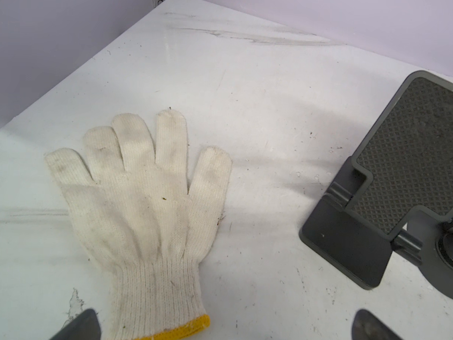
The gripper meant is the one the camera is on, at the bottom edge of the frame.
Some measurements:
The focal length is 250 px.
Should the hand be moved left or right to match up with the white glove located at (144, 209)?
left

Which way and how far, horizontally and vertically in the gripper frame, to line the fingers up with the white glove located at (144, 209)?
7.1 centimeters to the left and 2.7 centimeters down

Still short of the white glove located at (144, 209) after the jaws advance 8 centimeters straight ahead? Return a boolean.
true

